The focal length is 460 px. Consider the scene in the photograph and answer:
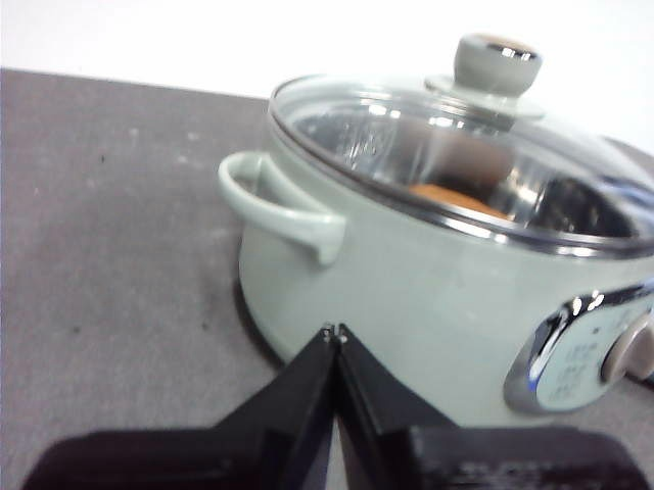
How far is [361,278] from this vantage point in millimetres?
207

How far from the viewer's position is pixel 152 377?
10.37 inches

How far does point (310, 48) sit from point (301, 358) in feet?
2.43

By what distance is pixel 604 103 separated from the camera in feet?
3.36

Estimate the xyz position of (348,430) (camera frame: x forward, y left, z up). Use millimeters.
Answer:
(101, -3, -40)

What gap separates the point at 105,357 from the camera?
0.27 metres

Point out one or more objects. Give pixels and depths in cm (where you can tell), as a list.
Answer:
- lid [480, 113]
- potato [455, 197]
- steamer [409, 296]: 20.1 cm

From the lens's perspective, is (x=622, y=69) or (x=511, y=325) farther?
(x=622, y=69)

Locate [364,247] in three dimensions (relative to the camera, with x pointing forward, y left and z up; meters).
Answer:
(0.201, -0.013, -0.001)

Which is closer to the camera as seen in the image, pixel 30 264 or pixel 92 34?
pixel 30 264

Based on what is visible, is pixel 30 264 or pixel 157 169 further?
pixel 157 169

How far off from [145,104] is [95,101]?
0.06 metres

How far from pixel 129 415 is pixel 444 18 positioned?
79.5 cm

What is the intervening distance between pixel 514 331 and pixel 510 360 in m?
0.01

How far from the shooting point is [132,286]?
0.32 m

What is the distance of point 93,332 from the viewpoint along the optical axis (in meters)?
0.28

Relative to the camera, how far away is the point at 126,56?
67.8 centimetres

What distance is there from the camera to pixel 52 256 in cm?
33.1
